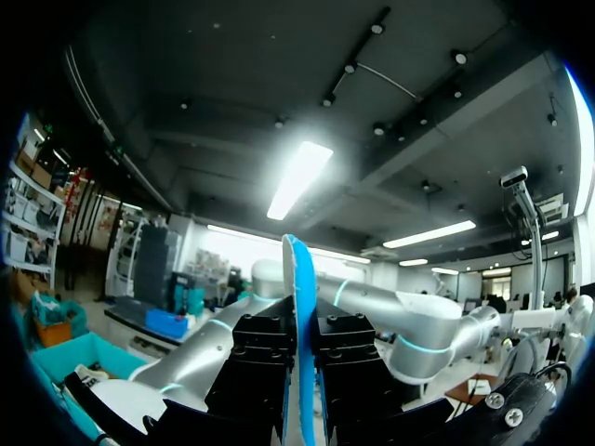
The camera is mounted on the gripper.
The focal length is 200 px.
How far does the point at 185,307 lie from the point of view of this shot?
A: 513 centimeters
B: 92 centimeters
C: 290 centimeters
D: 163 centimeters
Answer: D
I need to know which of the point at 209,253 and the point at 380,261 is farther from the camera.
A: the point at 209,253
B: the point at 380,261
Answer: B
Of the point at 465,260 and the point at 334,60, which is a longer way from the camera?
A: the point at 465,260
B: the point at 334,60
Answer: A
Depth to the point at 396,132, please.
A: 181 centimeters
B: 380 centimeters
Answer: A
